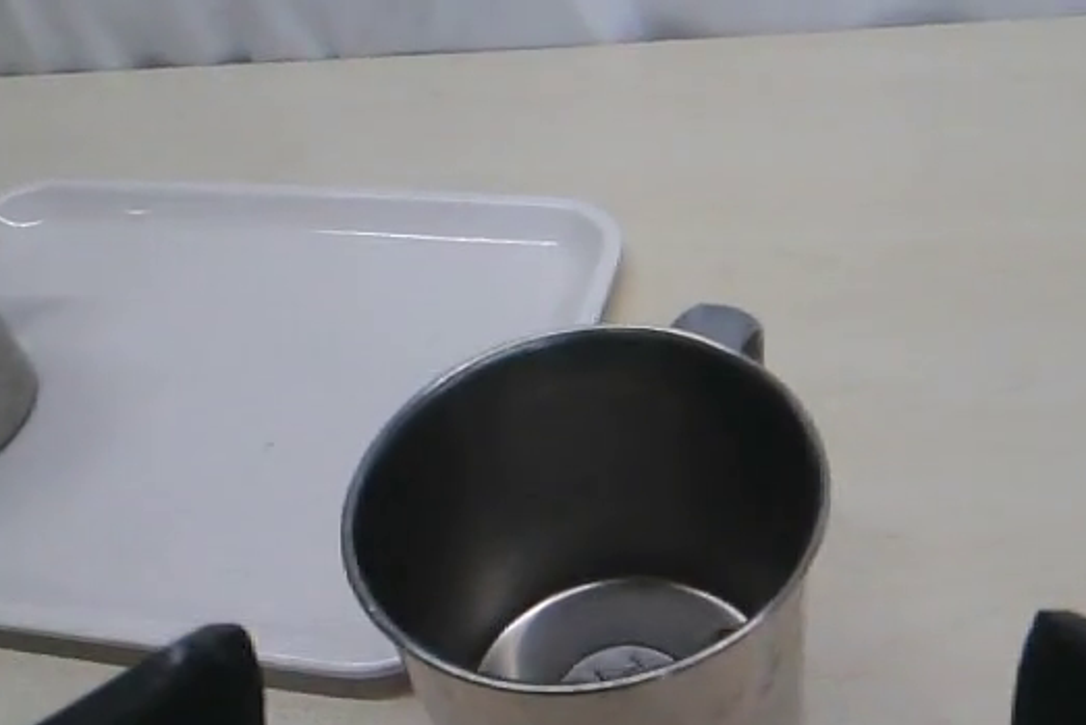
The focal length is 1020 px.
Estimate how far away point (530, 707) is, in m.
0.15
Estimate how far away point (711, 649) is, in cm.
14.5
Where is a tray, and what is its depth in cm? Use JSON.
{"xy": [225, 341], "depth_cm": 34.7}
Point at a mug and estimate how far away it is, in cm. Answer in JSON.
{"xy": [586, 520], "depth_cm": 23.0}
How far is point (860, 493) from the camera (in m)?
0.27
